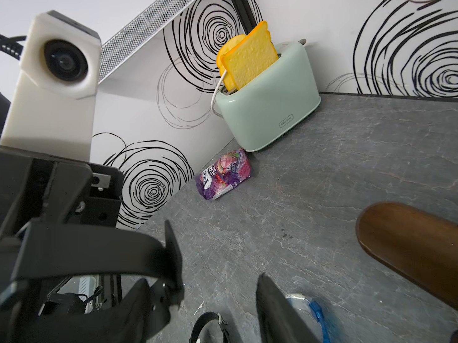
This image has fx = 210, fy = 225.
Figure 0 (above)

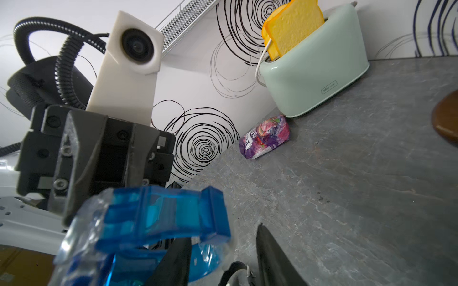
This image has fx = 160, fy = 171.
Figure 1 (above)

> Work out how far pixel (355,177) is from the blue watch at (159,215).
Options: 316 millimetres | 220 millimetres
316 millimetres
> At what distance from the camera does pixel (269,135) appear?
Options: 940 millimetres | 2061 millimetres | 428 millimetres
428 millimetres
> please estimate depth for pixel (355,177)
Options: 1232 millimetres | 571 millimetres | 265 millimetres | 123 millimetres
265 millimetres
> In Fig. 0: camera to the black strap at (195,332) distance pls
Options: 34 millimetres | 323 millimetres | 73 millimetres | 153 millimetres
323 millimetres
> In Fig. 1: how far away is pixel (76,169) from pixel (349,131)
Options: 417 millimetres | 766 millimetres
417 millimetres
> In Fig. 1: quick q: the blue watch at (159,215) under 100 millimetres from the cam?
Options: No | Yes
Yes
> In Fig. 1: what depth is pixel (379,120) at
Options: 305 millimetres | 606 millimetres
305 millimetres
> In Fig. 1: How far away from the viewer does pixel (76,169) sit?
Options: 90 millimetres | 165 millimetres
90 millimetres
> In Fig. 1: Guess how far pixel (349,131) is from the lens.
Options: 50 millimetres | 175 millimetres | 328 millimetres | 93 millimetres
328 millimetres
